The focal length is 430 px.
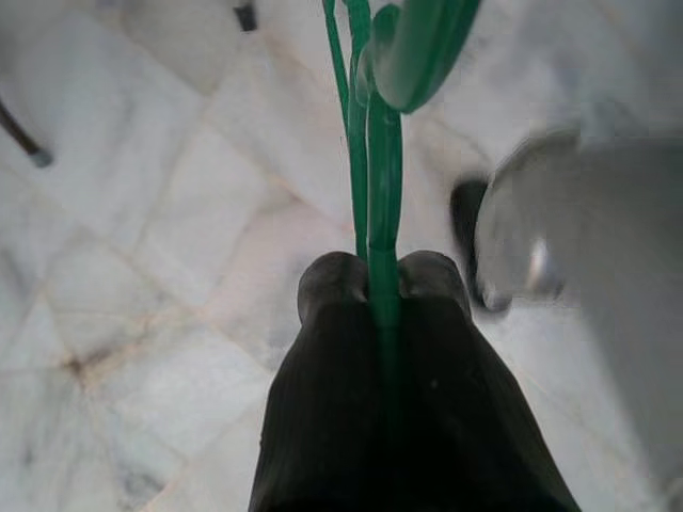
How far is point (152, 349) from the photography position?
676 mm

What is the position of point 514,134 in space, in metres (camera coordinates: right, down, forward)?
(0.224, -0.159, 0.548)

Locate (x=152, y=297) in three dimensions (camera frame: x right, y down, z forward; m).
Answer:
(-0.295, 0.060, 0.664)

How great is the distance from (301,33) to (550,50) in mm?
317

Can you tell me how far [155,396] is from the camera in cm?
68.5

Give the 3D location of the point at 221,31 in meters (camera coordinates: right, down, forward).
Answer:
(-0.166, -0.314, 0.586)

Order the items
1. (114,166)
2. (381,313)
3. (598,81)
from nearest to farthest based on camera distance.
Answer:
(381,313) < (598,81) < (114,166)

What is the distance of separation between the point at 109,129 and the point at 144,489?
0.583m

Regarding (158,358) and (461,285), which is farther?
(158,358)

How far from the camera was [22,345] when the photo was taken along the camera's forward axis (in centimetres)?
70.2

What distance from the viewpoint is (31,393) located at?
725 millimetres

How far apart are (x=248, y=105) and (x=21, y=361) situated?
0.572 m

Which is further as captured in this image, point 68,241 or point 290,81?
point 68,241

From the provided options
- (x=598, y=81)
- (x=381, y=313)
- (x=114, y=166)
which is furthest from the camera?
(x=114, y=166)

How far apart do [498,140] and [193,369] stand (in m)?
0.558

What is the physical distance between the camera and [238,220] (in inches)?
24.64

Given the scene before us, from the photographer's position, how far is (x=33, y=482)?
2.449ft

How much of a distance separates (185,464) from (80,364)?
23.8cm

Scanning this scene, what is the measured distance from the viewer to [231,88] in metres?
0.595

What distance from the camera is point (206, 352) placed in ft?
2.176

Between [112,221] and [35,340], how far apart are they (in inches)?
9.63

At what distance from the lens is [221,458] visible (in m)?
0.685
